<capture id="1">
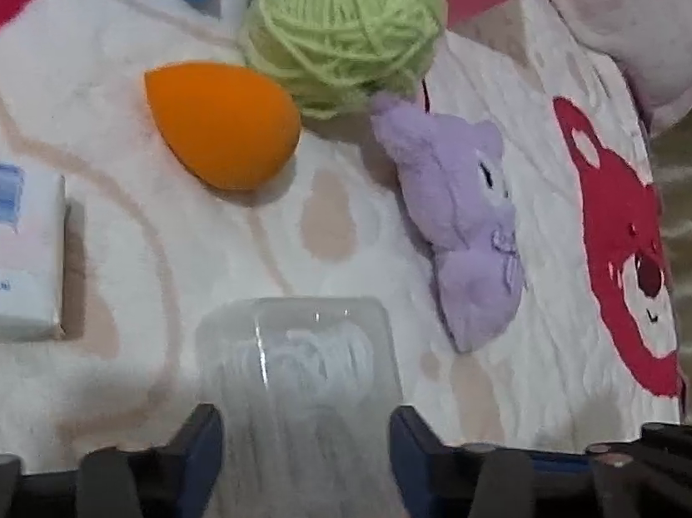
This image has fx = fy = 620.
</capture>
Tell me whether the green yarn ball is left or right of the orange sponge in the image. Right.
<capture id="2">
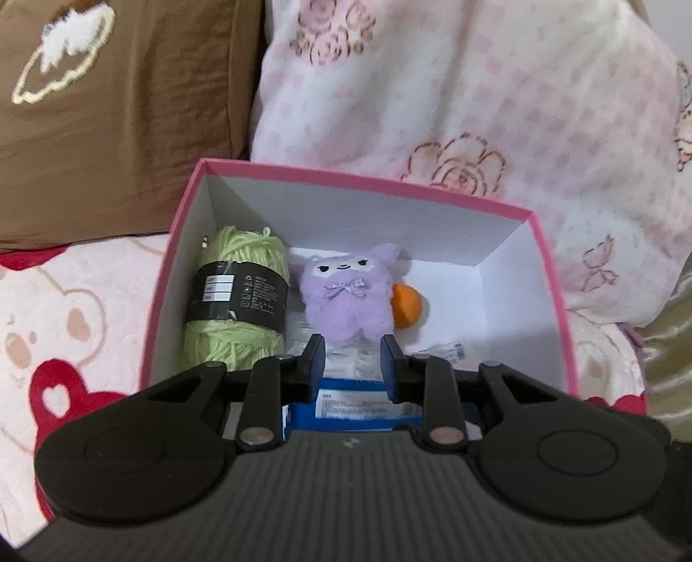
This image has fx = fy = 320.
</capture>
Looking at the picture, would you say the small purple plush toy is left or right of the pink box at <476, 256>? Left.
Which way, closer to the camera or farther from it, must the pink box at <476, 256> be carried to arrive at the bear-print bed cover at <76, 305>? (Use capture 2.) Closer.
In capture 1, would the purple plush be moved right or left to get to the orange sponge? Left.
